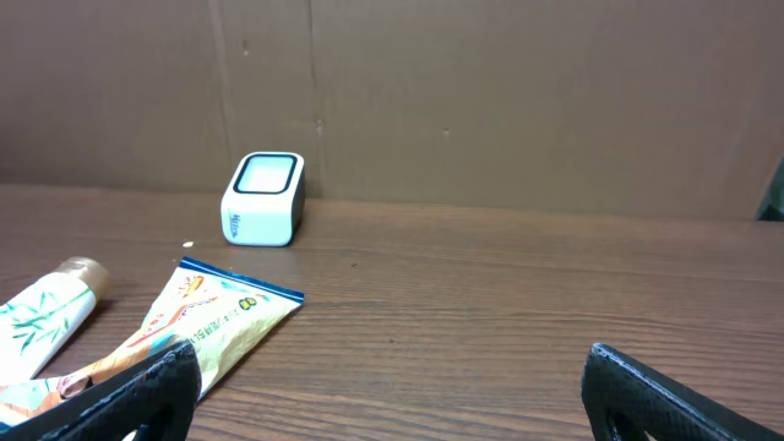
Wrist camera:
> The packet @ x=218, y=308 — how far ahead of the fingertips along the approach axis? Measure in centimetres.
Estimated 19.0 centimetres.
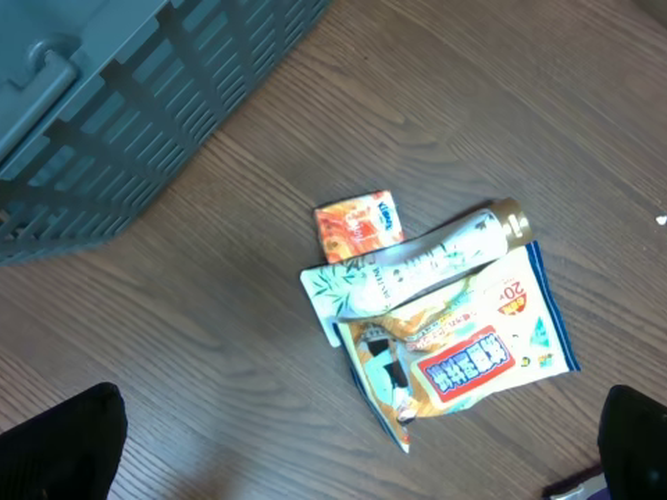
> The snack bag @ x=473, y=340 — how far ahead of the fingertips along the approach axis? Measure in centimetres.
Estimated 26.8 centimetres.
